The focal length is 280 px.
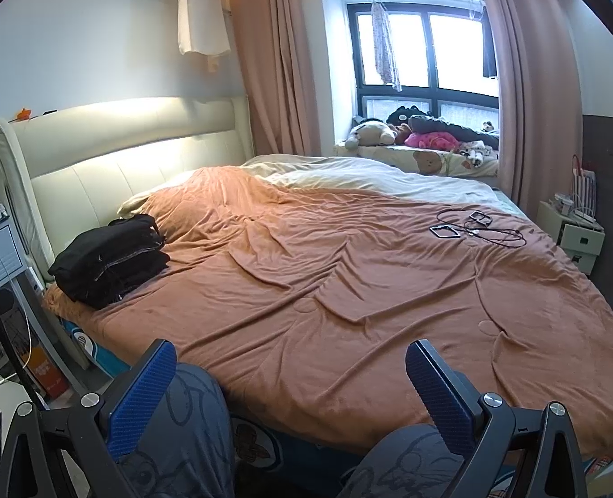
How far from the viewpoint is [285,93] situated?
4.607ft

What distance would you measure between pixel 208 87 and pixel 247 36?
39.1 centimetres

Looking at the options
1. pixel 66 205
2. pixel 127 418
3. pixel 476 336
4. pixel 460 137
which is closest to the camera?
pixel 127 418

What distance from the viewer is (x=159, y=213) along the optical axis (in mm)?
804

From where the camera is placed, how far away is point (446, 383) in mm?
83

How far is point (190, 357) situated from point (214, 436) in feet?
0.428

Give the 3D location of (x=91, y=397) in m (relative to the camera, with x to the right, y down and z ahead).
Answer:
(-0.068, 0.047, 0.062)

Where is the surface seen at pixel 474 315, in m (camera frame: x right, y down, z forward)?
(0.277, 0.104, 0.400)

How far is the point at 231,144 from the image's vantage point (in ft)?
5.173

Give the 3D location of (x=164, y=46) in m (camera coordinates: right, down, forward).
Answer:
(-0.699, -1.050, 1.049)

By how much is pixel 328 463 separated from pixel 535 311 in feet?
1.440

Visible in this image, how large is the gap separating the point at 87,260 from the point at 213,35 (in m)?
1.367

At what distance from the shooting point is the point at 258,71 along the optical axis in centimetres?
138.4

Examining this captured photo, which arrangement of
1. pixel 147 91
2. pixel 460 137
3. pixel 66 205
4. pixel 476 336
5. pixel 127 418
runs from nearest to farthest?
pixel 127 418 < pixel 476 336 < pixel 66 205 < pixel 147 91 < pixel 460 137

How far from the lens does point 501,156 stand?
125.4 cm

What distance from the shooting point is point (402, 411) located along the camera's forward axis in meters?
0.274

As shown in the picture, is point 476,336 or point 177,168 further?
point 177,168

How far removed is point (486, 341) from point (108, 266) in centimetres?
68.1

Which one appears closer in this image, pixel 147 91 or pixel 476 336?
pixel 476 336

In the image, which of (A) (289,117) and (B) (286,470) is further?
(A) (289,117)

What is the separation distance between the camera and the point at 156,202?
83.2 centimetres

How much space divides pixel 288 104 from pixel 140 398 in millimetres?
1597

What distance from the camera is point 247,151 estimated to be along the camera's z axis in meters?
1.700
